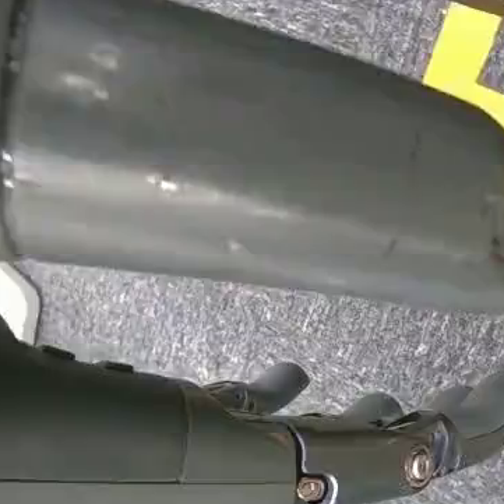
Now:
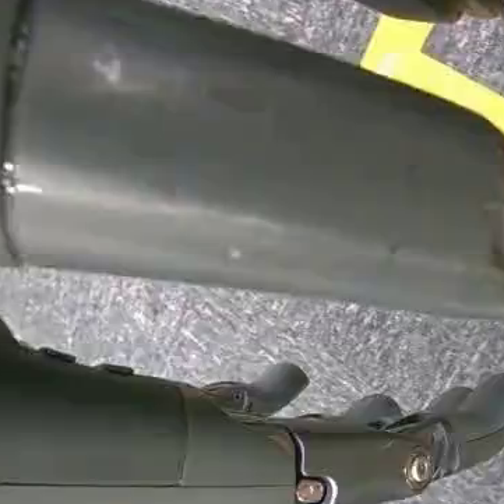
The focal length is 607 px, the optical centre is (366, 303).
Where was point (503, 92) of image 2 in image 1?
out of view
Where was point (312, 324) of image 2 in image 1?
[379, 369]
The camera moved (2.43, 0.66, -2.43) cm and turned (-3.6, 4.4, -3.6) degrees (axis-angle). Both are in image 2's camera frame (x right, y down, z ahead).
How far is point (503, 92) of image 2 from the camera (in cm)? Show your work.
Same point in image 1: out of view, so can't triangulate
Depth by eye ≈ 60.7 cm
